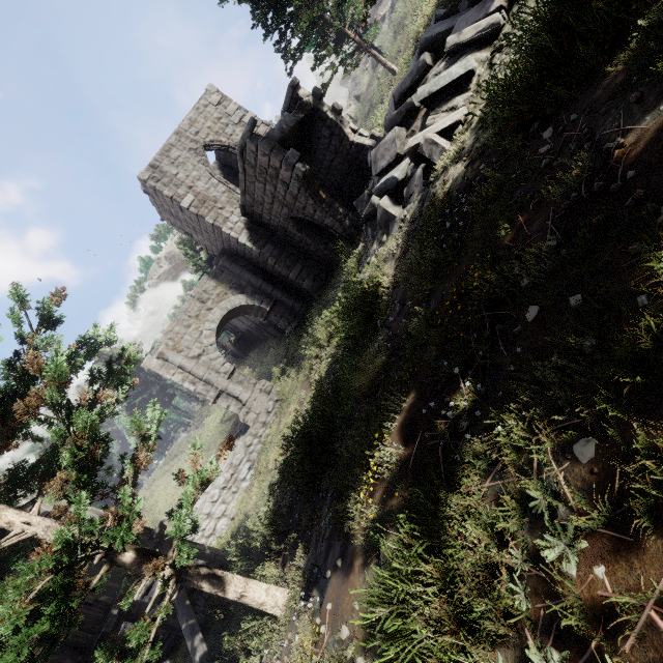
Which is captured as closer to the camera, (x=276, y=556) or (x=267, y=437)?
(x=276, y=556)

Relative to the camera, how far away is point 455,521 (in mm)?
2330

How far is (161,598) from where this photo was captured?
13867 mm

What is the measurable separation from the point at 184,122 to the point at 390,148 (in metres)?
12.6

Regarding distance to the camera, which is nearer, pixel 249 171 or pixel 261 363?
pixel 249 171

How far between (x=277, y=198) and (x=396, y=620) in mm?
12968

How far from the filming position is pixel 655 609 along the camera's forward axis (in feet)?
4.35

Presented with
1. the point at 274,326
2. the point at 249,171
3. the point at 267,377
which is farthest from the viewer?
the point at 274,326

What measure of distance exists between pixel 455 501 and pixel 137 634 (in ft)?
14.8

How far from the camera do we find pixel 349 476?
4.68 m

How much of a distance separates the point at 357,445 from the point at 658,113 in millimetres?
4420

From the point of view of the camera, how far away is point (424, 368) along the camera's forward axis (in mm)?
3514

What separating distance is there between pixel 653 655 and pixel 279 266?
16.1m

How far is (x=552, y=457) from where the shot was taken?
1997 millimetres

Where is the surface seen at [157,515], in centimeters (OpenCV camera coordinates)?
(-1093, 1158, 2088)

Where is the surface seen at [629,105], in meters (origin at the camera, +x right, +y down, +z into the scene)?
(2.22, -1.68, 2.47)

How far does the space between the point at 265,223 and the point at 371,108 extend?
52.6 ft

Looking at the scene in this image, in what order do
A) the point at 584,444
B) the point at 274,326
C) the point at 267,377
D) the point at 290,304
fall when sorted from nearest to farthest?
the point at 584,444
the point at 290,304
the point at 267,377
the point at 274,326

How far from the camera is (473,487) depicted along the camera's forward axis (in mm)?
2383

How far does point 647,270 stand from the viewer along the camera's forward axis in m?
1.82

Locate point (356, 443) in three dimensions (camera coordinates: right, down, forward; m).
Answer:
(0.37, 1.63, 4.80)

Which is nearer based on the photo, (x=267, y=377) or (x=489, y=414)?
(x=489, y=414)

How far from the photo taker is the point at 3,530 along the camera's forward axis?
809 cm
